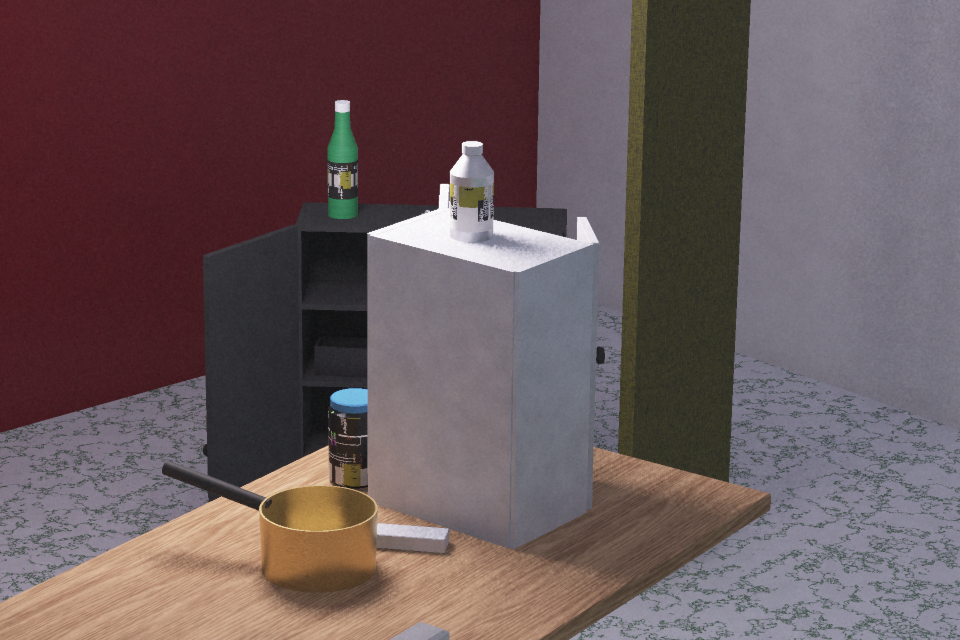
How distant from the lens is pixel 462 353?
3.903 m

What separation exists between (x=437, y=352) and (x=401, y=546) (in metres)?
0.290

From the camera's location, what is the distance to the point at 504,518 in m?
3.932

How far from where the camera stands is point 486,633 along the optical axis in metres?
3.670

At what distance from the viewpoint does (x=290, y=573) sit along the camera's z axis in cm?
378.7

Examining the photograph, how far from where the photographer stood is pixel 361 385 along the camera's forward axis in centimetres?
535.7

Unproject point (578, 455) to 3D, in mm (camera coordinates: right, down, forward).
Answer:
(148, 204, 4021)

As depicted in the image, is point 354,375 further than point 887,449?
No

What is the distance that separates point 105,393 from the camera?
260.53 inches

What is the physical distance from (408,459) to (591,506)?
292 mm

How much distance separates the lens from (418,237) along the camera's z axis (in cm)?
395.4

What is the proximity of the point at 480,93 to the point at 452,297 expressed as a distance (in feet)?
11.156

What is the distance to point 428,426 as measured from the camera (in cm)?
398.3

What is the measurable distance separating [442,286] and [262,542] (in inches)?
17.86

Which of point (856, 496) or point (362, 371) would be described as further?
point (856, 496)

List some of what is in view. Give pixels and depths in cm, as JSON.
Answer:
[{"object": "pot", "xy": [305, 532], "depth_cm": 375.7}, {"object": "bottle", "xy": [471, 196], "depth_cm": 391.1}]

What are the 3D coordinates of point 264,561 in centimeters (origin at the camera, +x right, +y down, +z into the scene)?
(-30.9, 34.6, 382.7)

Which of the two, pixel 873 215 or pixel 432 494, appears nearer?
pixel 432 494
